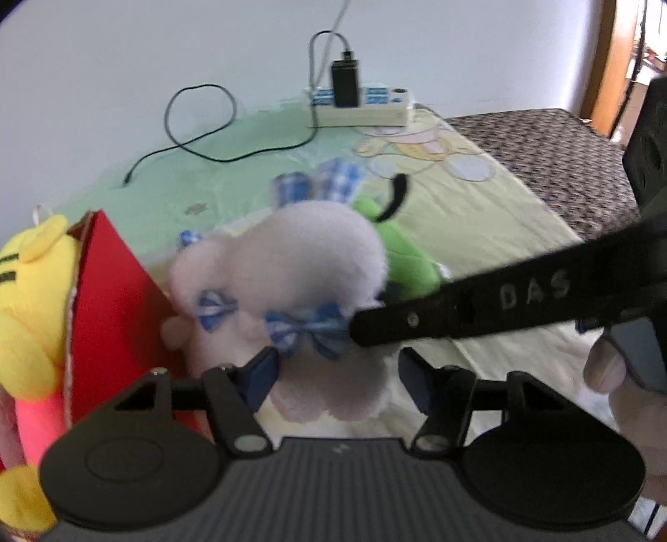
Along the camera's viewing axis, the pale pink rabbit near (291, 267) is 144 millimeters out.
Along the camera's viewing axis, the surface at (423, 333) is 105 millimeters out.
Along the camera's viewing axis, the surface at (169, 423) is 60 millimeters out.
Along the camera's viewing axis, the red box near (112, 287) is 153 millimeters out.
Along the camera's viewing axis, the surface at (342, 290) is 145 millimeters out.
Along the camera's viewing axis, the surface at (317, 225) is 150 millimeters out.
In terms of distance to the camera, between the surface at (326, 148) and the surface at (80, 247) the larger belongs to the surface at (326, 148).
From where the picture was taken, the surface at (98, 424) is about 50 millimeters away.
